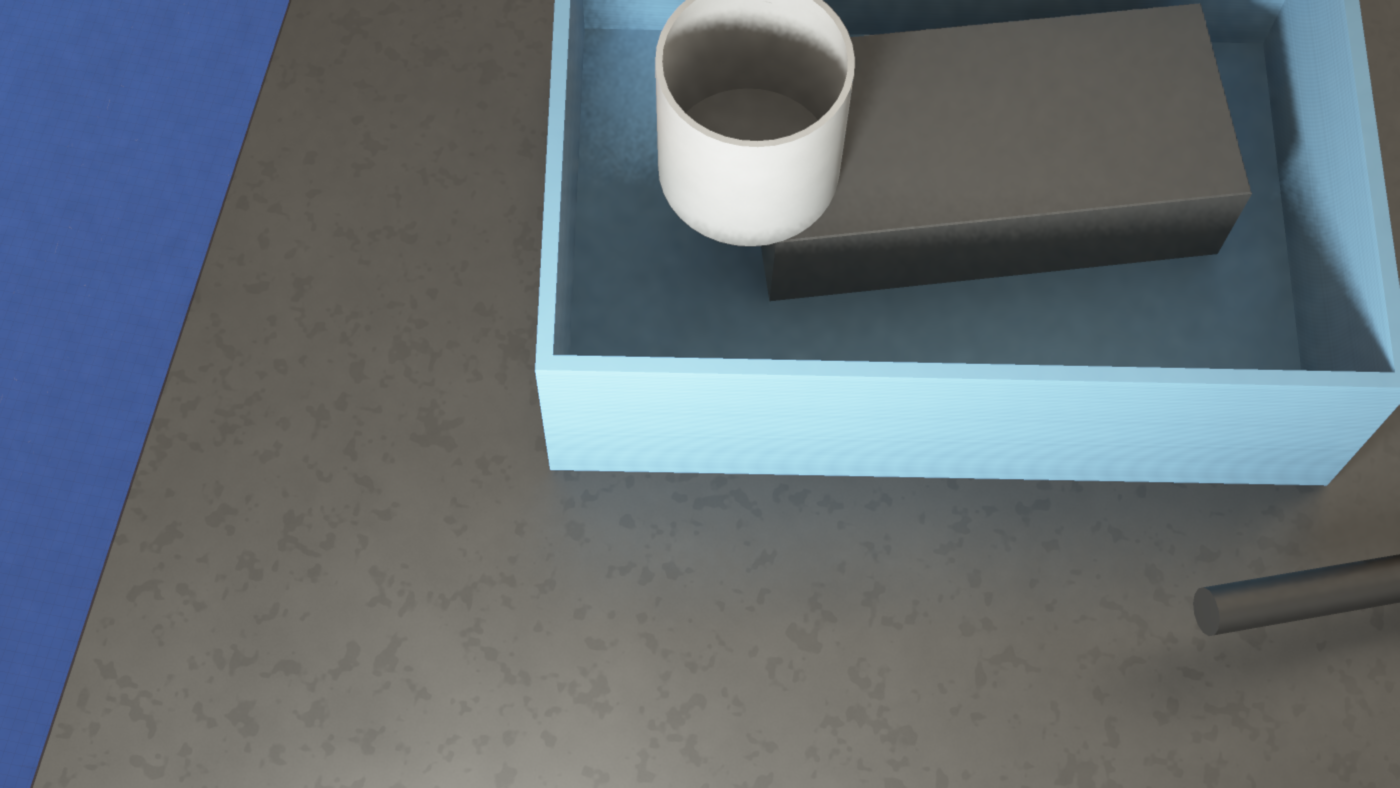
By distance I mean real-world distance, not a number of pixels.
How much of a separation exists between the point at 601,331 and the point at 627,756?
21.5cm

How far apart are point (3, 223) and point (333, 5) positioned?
1.12m

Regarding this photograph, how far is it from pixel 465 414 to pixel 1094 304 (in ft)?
1.05

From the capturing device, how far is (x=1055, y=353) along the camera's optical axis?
97.6cm

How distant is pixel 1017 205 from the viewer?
3.067ft

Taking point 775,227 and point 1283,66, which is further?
point 1283,66

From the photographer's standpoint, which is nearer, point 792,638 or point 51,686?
point 792,638

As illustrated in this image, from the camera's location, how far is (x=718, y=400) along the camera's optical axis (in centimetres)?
86.8

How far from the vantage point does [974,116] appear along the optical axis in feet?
3.13

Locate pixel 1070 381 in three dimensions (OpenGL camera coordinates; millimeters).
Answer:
(160, 5, -842)

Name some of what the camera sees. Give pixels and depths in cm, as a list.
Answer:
- box (1024, 155): 94.6 cm

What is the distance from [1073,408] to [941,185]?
0.448 ft

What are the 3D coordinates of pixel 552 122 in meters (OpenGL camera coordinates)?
(-0.067, 0.124, -0.888)

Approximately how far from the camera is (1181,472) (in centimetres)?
94.1

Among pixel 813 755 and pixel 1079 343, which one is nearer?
pixel 813 755

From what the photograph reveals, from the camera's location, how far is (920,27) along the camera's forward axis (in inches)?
41.00

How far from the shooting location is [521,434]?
37.68 inches

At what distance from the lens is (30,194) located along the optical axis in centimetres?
205.5
